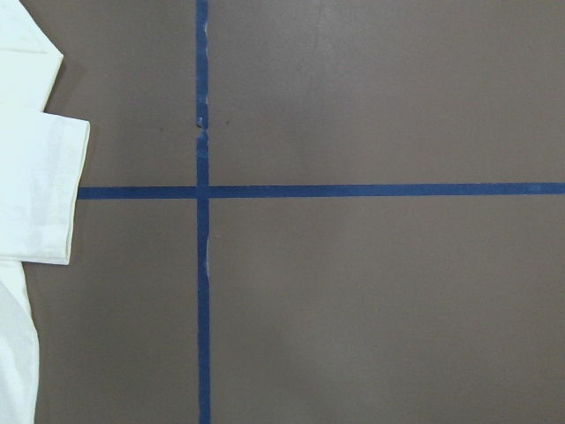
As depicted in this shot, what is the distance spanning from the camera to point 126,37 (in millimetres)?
339

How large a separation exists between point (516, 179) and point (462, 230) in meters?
0.065

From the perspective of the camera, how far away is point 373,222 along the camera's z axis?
344 mm

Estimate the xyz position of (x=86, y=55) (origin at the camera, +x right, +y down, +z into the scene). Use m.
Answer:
(-0.163, -0.129, 0.338)

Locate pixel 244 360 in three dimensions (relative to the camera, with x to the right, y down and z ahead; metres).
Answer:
(-0.032, 0.125, 0.339)

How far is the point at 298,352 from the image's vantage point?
1.118 feet

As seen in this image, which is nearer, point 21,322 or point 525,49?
point 21,322

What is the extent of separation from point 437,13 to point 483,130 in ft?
0.351

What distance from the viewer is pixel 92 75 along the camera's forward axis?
1.108ft

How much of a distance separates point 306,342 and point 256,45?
252 millimetres

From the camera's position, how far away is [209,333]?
33.9 cm

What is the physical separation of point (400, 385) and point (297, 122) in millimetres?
238

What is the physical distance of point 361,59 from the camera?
0.345 meters

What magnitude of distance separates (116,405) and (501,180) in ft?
1.224

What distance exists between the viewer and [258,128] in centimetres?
34.2

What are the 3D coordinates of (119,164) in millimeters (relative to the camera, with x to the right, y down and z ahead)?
(-136, -38, 338)

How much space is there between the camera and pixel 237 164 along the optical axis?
34.1 centimetres

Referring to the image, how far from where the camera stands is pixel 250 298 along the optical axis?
340 millimetres

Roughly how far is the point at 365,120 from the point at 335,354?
0.198m
